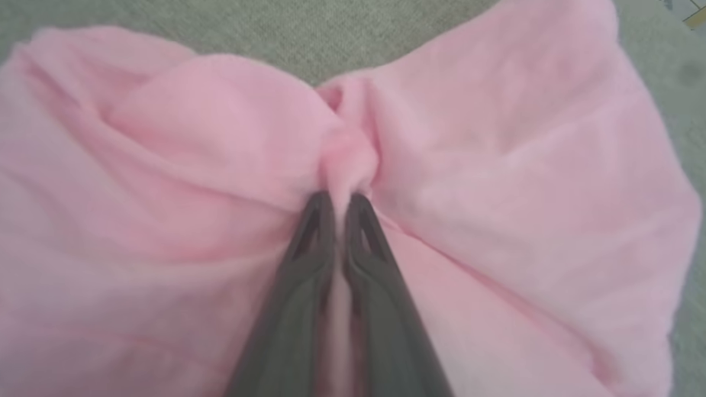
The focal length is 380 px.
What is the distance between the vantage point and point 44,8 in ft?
0.35

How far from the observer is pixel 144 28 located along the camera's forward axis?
0.11 m

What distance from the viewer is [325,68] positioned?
0.410 feet

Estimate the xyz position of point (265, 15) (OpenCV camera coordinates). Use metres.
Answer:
(-0.030, -0.063, 0.124)

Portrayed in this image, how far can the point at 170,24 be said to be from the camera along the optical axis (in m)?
0.12

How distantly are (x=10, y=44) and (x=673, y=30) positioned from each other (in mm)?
278

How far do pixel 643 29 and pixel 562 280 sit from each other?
147mm

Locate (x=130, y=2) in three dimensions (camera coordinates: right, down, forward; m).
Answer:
(-0.074, -0.065, 0.114)

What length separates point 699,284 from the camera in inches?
5.55

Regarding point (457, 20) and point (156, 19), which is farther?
point (457, 20)

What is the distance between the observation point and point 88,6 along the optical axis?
0.363 feet

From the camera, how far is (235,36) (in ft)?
0.39

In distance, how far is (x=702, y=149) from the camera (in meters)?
0.16

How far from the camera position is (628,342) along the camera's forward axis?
0.11 meters

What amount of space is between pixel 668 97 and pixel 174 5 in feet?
0.66

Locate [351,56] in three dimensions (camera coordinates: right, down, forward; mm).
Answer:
(0, -49, 128)

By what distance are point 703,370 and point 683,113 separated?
0.336 ft

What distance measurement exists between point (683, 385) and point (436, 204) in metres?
0.11
